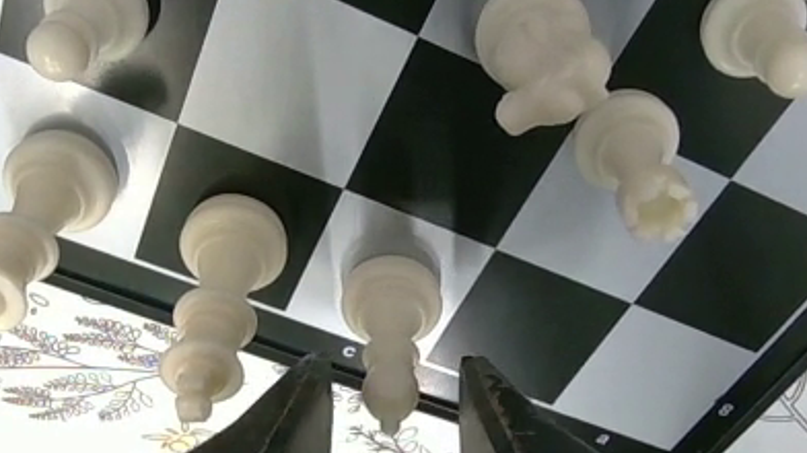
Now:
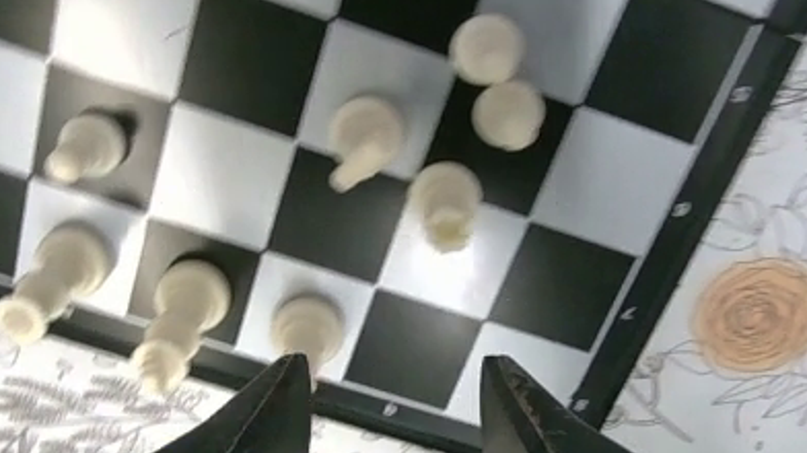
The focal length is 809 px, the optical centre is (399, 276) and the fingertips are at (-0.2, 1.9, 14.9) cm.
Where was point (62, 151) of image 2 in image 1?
[52, 28]
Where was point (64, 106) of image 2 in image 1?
out of view
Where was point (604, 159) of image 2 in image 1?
out of view
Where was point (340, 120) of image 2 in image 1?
[494, 12]
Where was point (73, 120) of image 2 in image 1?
out of view
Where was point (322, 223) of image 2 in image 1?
[434, 157]
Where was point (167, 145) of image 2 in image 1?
[215, 20]
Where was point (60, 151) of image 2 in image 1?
[49, 28]
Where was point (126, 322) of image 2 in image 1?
[134, 265]
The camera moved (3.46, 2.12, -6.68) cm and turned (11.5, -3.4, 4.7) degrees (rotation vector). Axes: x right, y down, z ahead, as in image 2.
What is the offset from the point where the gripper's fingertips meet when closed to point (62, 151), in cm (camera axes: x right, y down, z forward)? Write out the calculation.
Match in image 1: (52, 28)
Lens distortion: small
Corrected for the turn = (52, 28) rotated by (-11.5, 3.4, -4.7) degrees = (107, 226)
Shift in y = 226 − 151 = 75 px
Pixels from centre = 226 − 276 = -50 px
Depth = (focal length × move down − pixels from centre × move ahead) / shift = (809 × 2.12 − (-50) × (-6.68)) / 75 = (1715.08 − 334) / 75 = 1381.08 / 75 = 18.4 cm
Right of the camera = (x − centre x) × depth / focal length = (62 − 399) × 18.4 / 809 = -7.7 cm
Down from the camera = (y − centre y) × depth / focal length = (151 − 276) × 18.4 / 809 = -2.8 cm
Offset = (right, down, depth) − fingertips = (-7.7, -2.8, 18.4) − (-0.2, 1.9, 14.9) = (-7.5, -4.7, 3.5) cm
Is that point where the fingertips would close? no
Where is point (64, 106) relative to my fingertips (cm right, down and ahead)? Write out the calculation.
Match in image 1: out of view, so can't triangulate
Depth by eye ≈ 20.0 cm
Right of the camera = (x − centre x) × depth / focal length = (64 − 399) × 20.0 / 809 = -8.3 cm
Down from the camera = (y − centre y) × depth / focal length = (106 − 276) × 20.0 / 809 = -4.2 cm
Offset = (right, down, depth) − fingertips = (-8.3, -4.2, 20.0) − (-0.2, 1.9, 14.9) = (-8.1, -6.1, 5.1) cm
Is that point where the fingertips would close? no
